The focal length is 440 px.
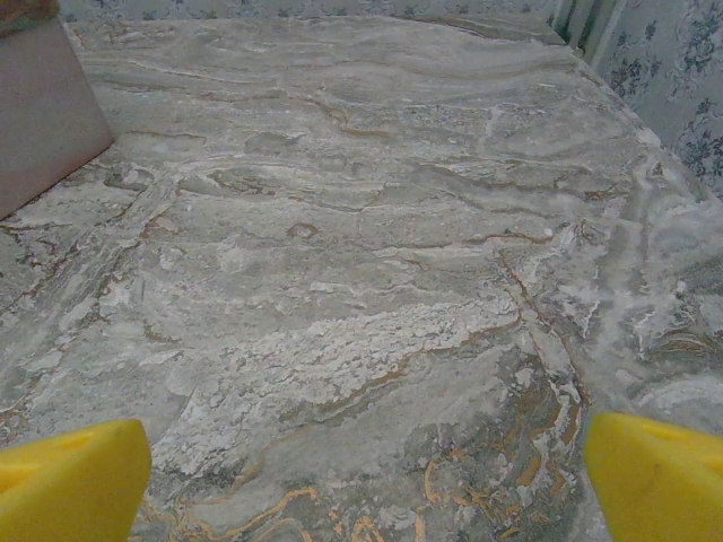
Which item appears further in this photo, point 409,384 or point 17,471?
point 409,384

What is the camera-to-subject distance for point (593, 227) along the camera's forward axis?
0.746 feet

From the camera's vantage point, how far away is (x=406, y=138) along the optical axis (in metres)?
0.272

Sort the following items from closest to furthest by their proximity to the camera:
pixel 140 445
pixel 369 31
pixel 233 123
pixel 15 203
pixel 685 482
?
pixel 685 482, pixel 140 445, pixel 15 203, pixel 233 123, pixel 369 31

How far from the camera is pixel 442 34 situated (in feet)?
1.220

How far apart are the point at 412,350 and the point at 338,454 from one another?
1.97 inches

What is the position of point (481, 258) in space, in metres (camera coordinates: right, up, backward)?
(0.057, 0.006, -0.211)

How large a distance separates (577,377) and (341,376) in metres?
0.093

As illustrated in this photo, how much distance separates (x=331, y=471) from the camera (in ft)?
0.484

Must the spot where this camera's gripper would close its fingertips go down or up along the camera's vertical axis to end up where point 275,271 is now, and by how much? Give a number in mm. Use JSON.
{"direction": "up", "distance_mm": 35}

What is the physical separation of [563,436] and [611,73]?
39.2cm

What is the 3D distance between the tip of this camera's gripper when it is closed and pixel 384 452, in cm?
6.5

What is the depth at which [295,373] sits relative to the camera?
0.170 meters

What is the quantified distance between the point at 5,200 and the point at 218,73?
164mm

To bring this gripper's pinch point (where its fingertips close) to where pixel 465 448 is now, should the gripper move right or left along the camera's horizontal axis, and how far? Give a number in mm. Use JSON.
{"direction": "right", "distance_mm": 35}

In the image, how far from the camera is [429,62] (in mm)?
338

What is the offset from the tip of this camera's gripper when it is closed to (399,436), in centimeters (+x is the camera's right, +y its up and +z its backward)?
(1.2, -2.3, -6.2)

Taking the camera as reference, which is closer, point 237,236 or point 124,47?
point 237,236

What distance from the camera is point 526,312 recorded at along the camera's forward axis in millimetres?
192

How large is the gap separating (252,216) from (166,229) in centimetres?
4.2

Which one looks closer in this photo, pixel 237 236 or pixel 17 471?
pixel 17 471

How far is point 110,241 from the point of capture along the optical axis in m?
0.210

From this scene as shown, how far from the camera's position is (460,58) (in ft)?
1.133

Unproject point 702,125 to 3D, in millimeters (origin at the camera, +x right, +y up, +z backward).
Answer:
(255, 109, -328)

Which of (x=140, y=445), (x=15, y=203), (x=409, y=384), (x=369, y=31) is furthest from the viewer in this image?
(x=369, y=31)

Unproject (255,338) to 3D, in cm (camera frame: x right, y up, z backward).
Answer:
(-4.4, -2.7, -17.9)

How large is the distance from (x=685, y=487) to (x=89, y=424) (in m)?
0.172
